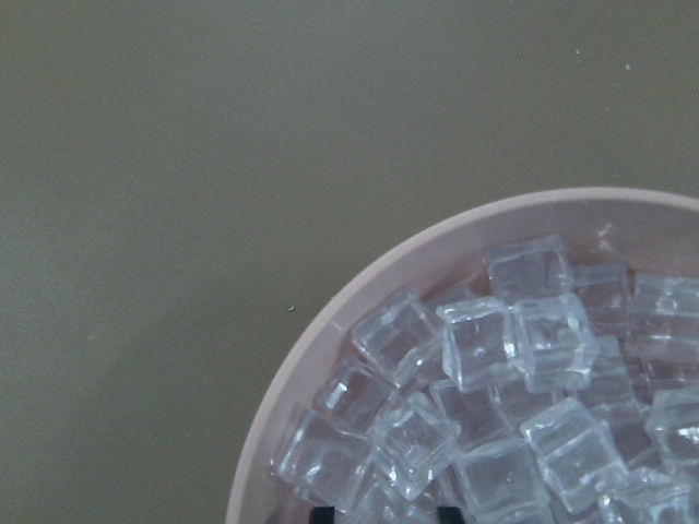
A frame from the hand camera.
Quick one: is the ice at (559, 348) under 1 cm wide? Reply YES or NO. NO.
